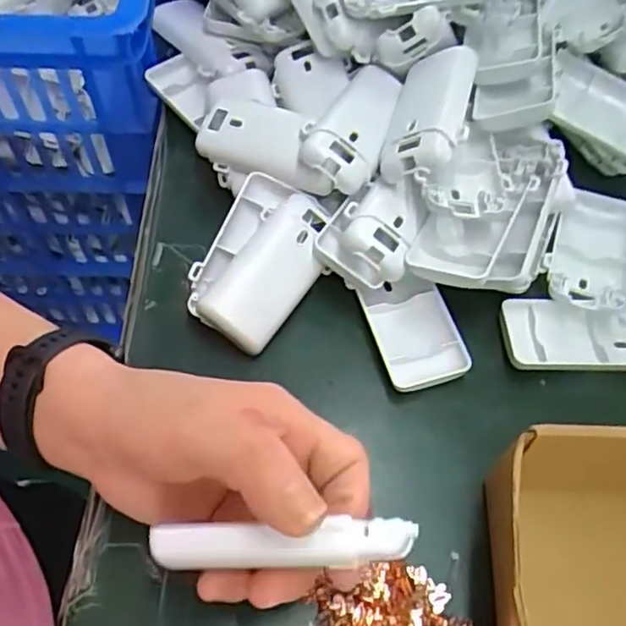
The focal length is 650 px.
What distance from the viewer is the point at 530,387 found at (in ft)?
1.158

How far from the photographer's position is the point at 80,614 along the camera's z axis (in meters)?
0.291

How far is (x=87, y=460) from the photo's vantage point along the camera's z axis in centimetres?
26.1

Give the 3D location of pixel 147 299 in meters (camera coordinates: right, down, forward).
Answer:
(-0.096, -0.008, 0.376)

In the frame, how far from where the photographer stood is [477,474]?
32.7 cm

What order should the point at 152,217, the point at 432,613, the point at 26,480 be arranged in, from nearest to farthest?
1. the point at 432,613
2. the point at 152,217
3. the point at 26,480

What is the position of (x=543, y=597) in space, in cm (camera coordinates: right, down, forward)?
(10.5, 13.0, 29.4)

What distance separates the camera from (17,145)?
1.632 feet

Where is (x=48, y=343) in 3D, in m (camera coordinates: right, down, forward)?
(-0.113, 0.013, 0.278)

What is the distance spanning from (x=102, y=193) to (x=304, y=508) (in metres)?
0.405

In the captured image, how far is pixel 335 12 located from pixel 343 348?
7.82 inches

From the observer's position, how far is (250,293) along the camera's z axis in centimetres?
35.5

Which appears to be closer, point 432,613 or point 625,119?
point 432,613

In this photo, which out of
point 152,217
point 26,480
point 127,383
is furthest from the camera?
point 26,480

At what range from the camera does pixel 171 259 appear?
15.40 inches

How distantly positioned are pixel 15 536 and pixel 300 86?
1.118 ft

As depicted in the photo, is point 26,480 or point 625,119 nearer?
point 625,119

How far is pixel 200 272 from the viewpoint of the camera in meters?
0.362

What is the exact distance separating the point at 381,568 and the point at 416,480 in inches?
1.84

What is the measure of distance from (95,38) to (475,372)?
0.308 m

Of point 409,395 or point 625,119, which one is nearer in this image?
point 409,395

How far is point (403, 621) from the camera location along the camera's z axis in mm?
290

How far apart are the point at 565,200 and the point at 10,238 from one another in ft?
1.608
